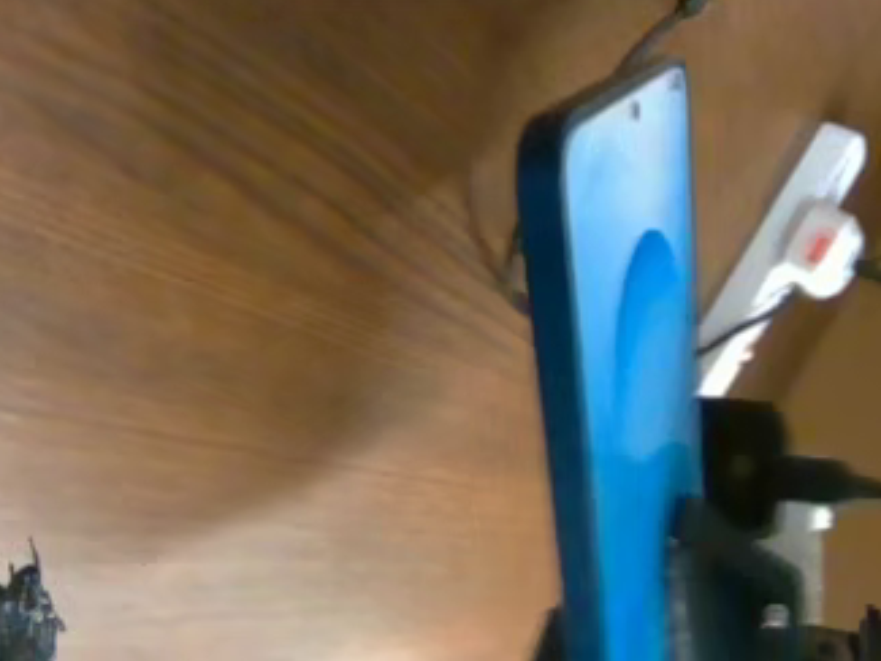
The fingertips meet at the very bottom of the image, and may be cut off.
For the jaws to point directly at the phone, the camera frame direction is up.
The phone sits 14.2 cm from the camera.
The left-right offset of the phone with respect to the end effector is 2.3 cm to the right.
